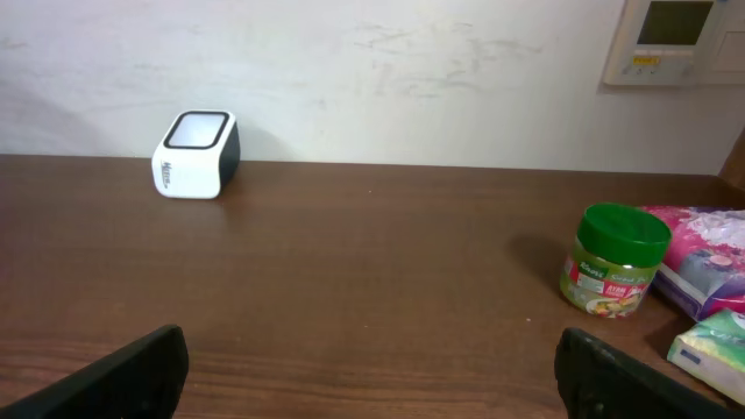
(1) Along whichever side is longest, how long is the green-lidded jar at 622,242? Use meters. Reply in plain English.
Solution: The longest visible dimension of the green-lidded jar at 622,242 is 0.099 m.
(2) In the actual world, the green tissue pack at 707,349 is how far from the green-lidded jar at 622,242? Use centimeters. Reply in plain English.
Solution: Going straight from the green tissue pack at 707,349 to the green-lidded jar at 622,242 covers 9.1 cm.
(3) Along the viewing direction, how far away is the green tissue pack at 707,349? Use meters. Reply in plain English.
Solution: The camera is separated from the green tissue pack at 707,349 by 0.271 m.
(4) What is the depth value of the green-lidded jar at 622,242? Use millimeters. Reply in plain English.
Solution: In camera coordinates, the green-lidded jar at 622,242 has a depth of 295 mm.
